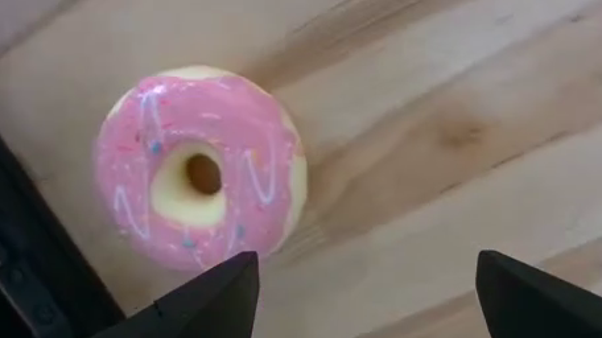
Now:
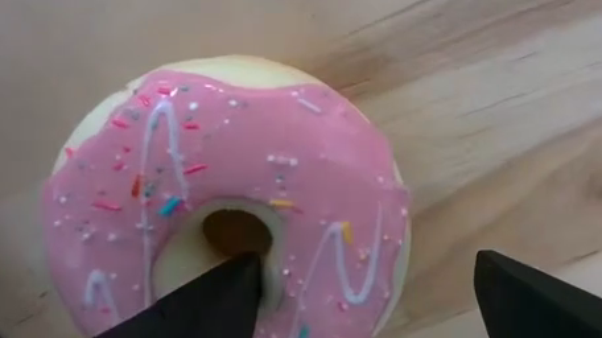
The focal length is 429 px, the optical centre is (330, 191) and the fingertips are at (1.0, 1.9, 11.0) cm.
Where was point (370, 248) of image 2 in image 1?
[269, 166]
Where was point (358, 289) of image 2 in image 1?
[267, 193]
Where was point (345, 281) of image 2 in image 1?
[258, 189]
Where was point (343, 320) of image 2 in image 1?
[262, 216]
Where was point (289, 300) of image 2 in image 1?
[229, 206]
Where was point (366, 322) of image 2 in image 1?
[276, 217]
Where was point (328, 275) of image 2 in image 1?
[248, 185]
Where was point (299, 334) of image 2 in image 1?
[237, 230]
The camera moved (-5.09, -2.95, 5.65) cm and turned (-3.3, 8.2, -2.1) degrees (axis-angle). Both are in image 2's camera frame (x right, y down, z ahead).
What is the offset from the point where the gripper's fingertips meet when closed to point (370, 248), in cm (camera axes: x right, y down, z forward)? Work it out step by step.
Same point in image 1: (269, 166)
Lens distortion: small
Corrected for the turn = (269, 166) rotated by (3.3, -8.2, 2.1) degrees = (206, 136)
Disparity in x = 206 - 370 = -164 px
Pixels from centre = 206 - 330 = -124 px
Depth = (focal length · move right - pixels from centre · move ahead) / disparity = (429 · (-5.09) - (-124) · 5.65) / (-164) = (-2183.61 - (-700.6)) / (-164) = -1483.01 / (-164) = 9.0 cm
Right of the camera = (x - centre x) · depth / focal length = (370 - 330) · 9.0 / 429 = 0.8 cm
Down from the camera = (y - centre y) · depth / focal length = (248 - 191) · 9.0 / 429 = 1.2 cm
From the fingertips = (right, down, depth) - fingertips = (0.8, 1.2, 9.0) - (1.0, 1.9, 11.0) = (-0.2, -0.7, -2.0) cm
Between the fingers? maybe
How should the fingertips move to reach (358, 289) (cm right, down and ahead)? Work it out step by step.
Same point in image 1: (267, 193)
Lens distortion: small
Corrected for the turn = (267, 193) rotated by (3.3, -8.2, 2.1) degrees = (203, 164)
Disparity in x = 203 - 358 = -155 px
Pixels from centre = 203 - 330 = -127 px
Depth = (focal length · move right - pixels from centre · move ahead) / disparity = (429 · (-5.09) - (-127) · 5.65) / (-155) = (-2183.61 - (-717.55)) / (-155) = -1466.06 / (-155) = 9.5 cm
Right of the camera = (x - centre x) · depth / focal length = (358 - 330) · 9.5 / 429 = 0.6 cm
Down from the camera = (y - centre y) · depth / focal length = (289 - 191) · 9.5 / 429 = 2.2 cm
From the fingertips = (right, down, depth) - fingertips = (0.6, 2.2, 9.5) - (1.0, 1.9, 11.0) = (-0.4, 0.3, -1.5) cm
Between the fingers? yes
